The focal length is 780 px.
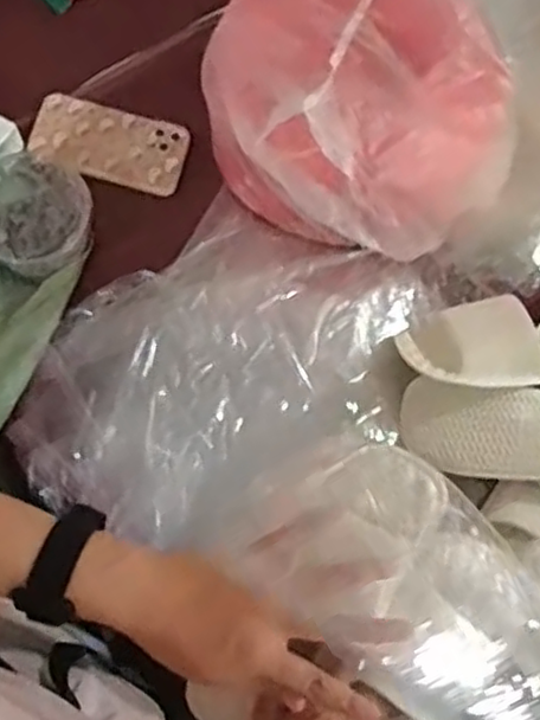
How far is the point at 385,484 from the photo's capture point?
48.2cm

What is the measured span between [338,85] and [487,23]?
203mm

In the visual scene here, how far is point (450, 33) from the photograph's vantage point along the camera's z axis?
2.487 ft

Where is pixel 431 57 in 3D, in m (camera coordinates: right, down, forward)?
(0.150, -0.279, 0.750)

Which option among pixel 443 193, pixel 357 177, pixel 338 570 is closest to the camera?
pixel 338 570

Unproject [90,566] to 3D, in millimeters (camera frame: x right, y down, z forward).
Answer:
(-102, 118, 433)

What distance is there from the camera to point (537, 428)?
72.3 cm

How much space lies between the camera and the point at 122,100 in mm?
897

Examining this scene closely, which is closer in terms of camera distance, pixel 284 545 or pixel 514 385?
pixel 284 545

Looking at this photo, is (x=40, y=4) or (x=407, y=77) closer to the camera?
(x=407, y=77)

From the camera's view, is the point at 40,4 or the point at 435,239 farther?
the point at 40,4

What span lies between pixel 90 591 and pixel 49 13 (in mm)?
711

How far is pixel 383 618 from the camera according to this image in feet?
1.49

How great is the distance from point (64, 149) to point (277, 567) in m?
0.55

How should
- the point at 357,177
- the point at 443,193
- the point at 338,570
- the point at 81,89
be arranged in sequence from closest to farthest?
the point at 338,570 → the point at 357,177 → the point at 443,193 → the point at 81,89

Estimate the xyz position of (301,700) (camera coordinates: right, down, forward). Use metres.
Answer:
(0.018, 0.196, 0.430)

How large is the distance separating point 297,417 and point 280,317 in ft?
0.34

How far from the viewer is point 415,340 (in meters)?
0.77

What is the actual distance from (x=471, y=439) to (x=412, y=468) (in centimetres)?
26.6

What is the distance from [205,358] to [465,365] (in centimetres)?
24.2

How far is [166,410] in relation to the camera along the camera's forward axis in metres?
0.71

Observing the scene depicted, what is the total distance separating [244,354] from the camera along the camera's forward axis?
0.72 metres

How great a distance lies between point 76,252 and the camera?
76.8 centimetres
